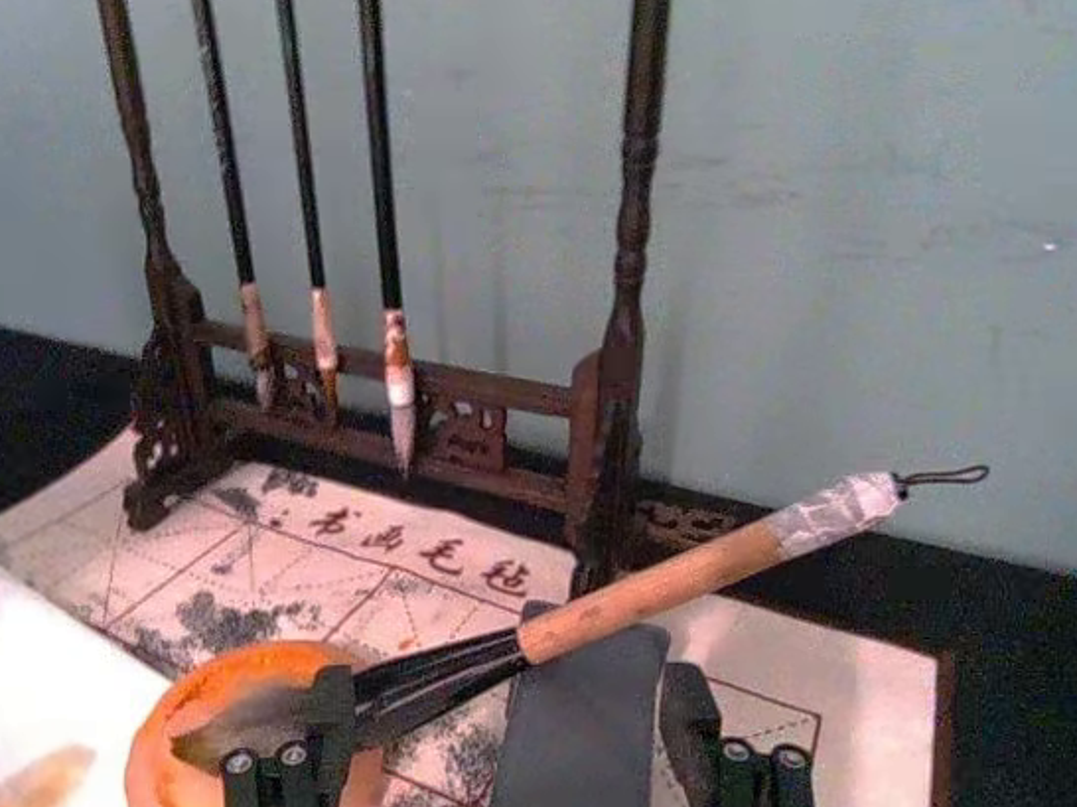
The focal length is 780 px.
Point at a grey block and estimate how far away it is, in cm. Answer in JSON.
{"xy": [576, 756], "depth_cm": 22.3}
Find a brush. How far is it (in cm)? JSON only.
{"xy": [405, 693], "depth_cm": 25.0}
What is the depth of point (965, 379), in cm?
36.5
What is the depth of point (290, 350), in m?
0.388
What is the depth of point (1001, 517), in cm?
38.6
